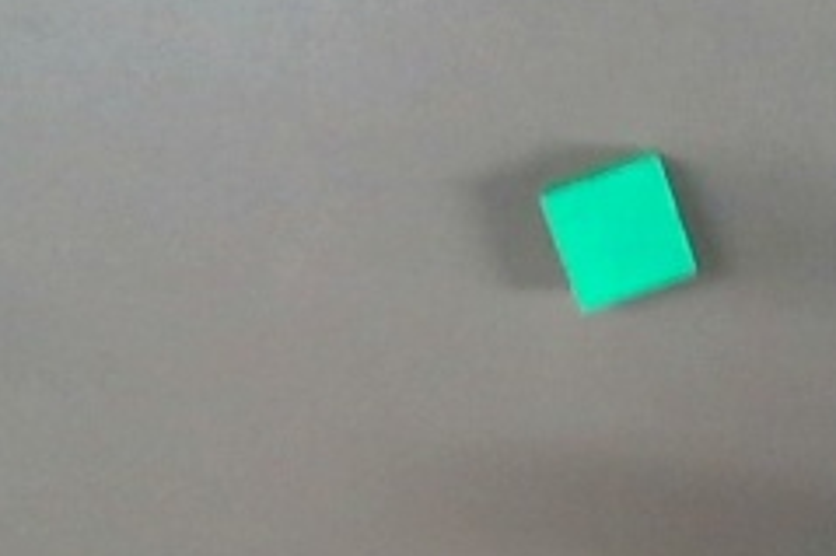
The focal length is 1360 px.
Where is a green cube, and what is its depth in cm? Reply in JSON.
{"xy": [617, 222], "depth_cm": 37.4}
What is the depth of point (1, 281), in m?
0.401
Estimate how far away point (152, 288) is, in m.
0.400
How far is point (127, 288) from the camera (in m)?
0.400
